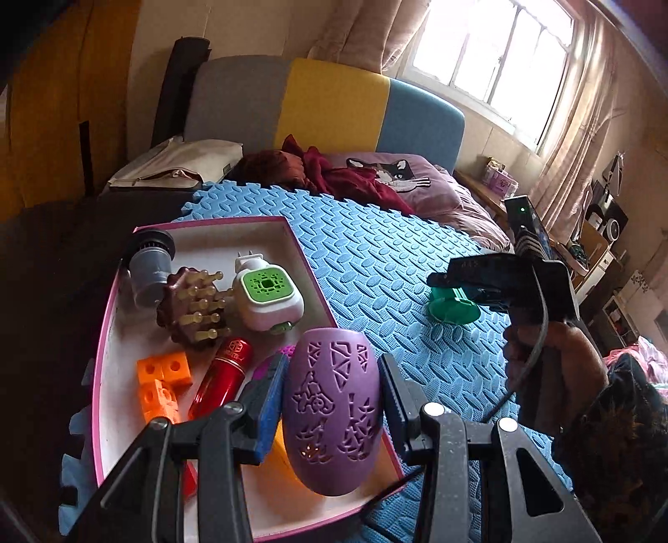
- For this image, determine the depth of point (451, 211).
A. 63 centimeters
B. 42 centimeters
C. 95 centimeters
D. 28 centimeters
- A. 63 centimeters
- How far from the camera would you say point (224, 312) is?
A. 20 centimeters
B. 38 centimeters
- A. 20 centimeters
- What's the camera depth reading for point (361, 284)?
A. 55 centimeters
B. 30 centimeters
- B. 30 centimeters
